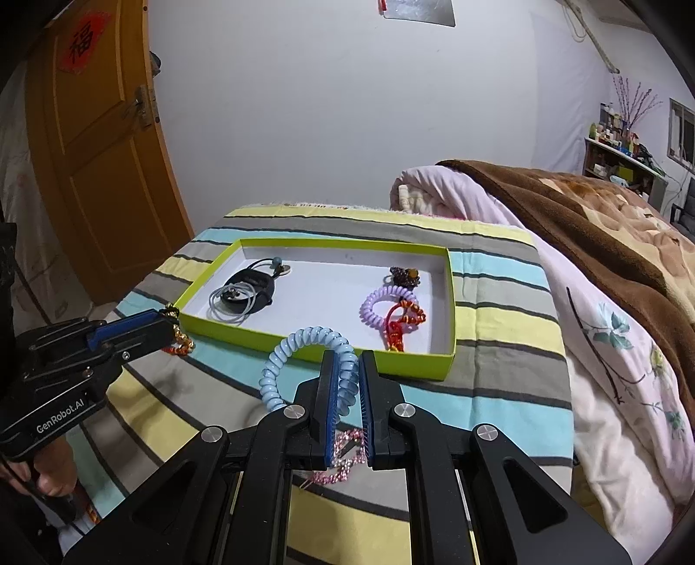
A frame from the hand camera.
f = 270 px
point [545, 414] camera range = 0.151 metres
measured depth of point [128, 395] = 0.197 metres
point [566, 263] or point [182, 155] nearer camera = Point [566, 263]
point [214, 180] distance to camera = 1.159 metres
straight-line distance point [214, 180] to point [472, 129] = 1.406 metres
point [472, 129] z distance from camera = 1.154 metres
